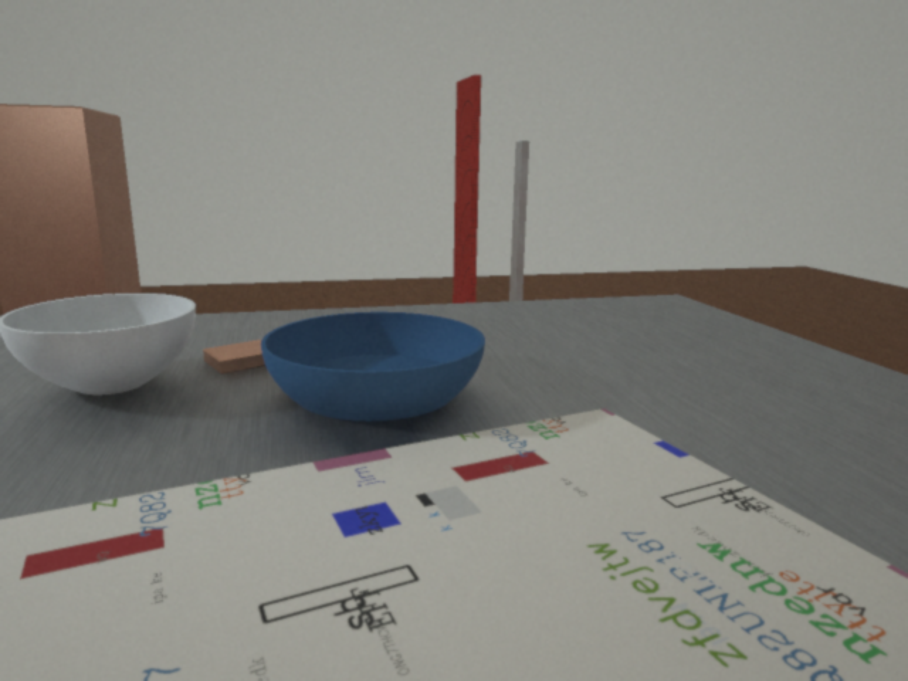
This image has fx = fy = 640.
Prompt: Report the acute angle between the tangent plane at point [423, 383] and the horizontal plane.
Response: 75 degrees

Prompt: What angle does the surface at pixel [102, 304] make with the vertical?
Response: 7 degrees

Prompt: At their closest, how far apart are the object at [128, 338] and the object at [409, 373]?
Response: 1.6 in

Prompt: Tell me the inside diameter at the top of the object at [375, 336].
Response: 4.4 in

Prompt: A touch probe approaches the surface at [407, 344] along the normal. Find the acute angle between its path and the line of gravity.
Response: 59 degrees

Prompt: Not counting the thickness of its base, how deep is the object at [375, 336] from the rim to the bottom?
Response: 0.9 in

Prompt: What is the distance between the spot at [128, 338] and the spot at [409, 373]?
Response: 5.4 in

